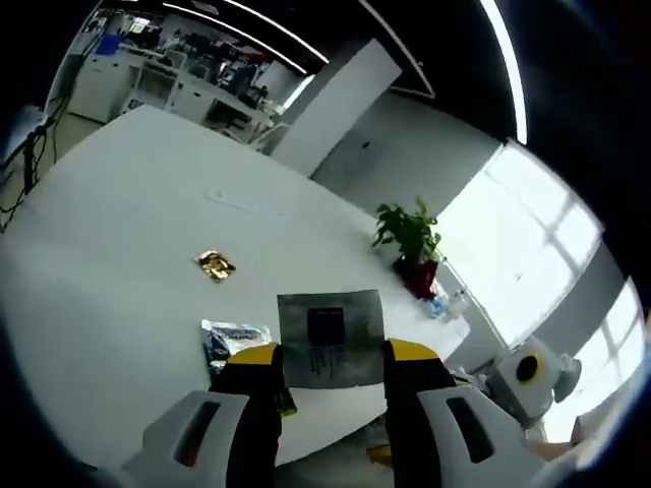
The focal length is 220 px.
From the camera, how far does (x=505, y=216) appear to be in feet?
5.90

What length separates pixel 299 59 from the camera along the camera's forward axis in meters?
3.68

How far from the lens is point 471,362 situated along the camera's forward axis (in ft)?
5.34

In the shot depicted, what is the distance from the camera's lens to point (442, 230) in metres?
2.33

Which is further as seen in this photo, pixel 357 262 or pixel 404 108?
pixel 404 108

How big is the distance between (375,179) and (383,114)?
1.32 m

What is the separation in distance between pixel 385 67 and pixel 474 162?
5.874 ft

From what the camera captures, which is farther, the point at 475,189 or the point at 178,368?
the point at 475,189

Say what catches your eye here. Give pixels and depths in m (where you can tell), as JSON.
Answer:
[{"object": "small gold packet", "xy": [215, 264], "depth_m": 0.358}, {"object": "dark green sachet", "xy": [232, 342], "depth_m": 0.272}, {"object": "flat silver sachet", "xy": [330, 336], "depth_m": 0.104}, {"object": "white table", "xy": [122, 202]}, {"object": "potted plant", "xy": [409, 236], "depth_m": 0.964}]

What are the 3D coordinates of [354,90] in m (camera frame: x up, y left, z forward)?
(2.076, -0.335, 2.382)

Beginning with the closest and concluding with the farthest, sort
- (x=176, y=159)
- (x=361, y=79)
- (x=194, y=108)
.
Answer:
1. (x=176, y=159)
2. (x=194, y=108)
3. (x=361, y=79)

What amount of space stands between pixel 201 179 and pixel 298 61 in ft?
16.96

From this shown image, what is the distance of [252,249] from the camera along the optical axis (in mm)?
470

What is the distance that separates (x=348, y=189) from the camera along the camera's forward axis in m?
3.35

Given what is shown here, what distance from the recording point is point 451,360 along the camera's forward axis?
5.855ft

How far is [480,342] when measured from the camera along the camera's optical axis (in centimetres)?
164.0

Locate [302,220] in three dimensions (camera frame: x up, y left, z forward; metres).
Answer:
(0.085, 0.098, 0.772)

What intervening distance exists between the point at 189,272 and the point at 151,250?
82 millimetres
